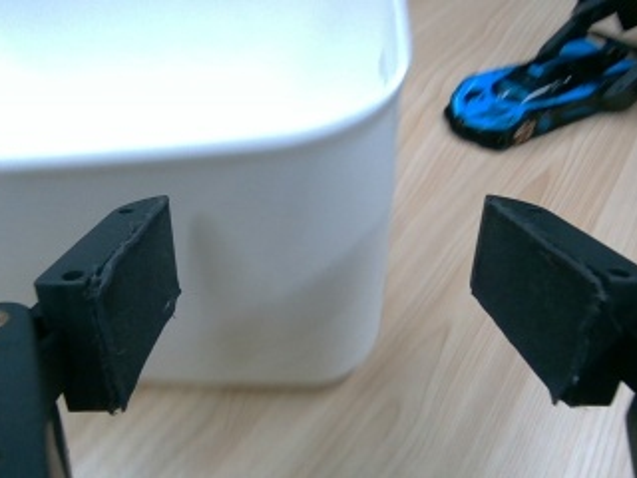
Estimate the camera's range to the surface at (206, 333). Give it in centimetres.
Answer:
17.6 centimetres.
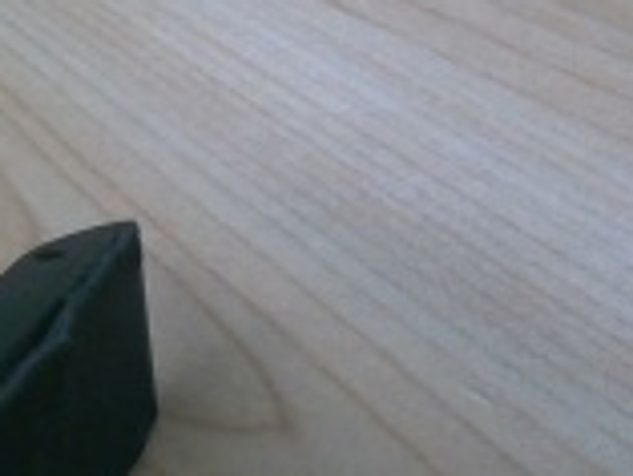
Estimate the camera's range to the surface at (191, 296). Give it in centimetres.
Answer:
11.3 centimetres.
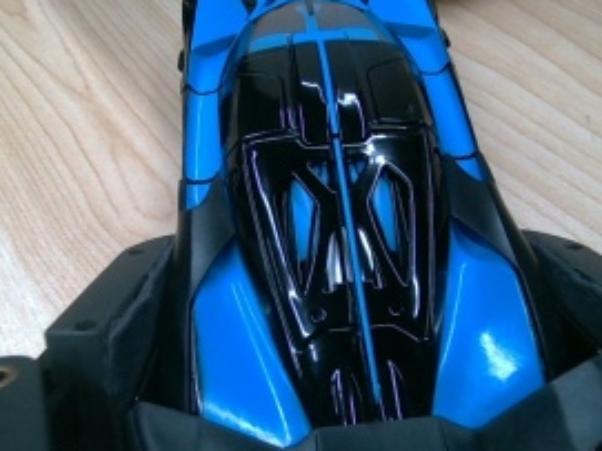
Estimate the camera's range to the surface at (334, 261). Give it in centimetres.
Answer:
7.1 centimetres.
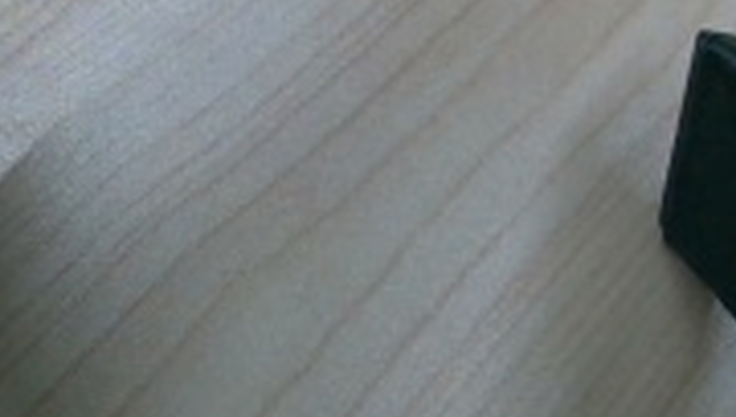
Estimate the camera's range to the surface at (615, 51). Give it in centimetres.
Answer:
11.8 centimetres.
